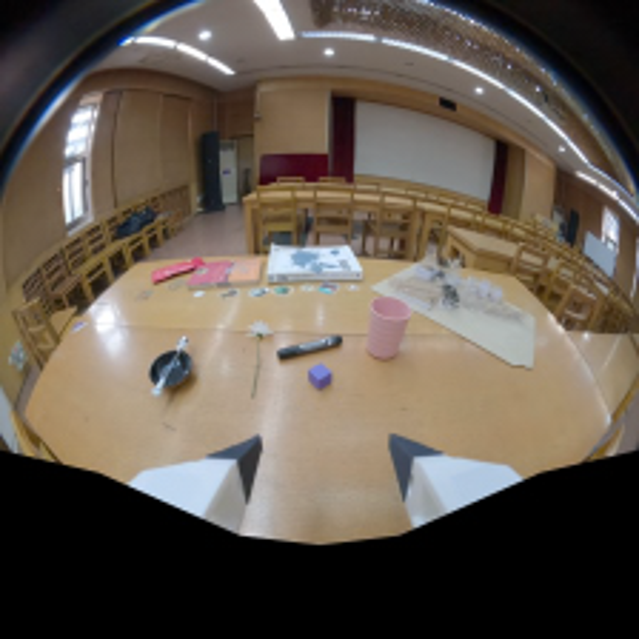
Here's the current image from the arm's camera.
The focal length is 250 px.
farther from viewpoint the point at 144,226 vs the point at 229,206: the point at 229,206
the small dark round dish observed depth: 398 millimetres
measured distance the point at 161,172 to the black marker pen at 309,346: 5169 millimetres
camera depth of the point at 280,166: 5044 millimetres
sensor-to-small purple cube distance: 409 millimetres
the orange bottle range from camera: orange bottle not visible
